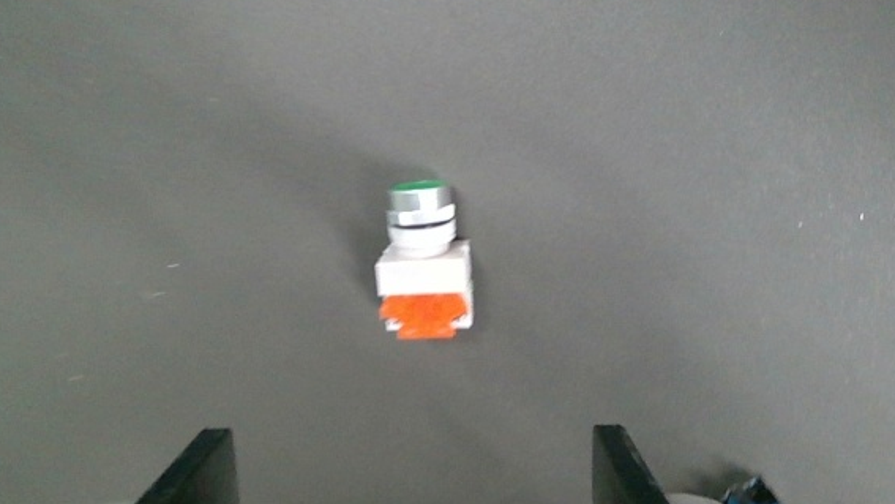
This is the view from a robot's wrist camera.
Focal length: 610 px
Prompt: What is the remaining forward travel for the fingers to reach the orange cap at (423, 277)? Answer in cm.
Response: 9.2

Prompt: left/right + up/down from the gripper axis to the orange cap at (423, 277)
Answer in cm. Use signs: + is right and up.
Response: (-0.3, 3.7)

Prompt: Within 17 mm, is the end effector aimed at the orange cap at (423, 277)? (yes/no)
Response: No.

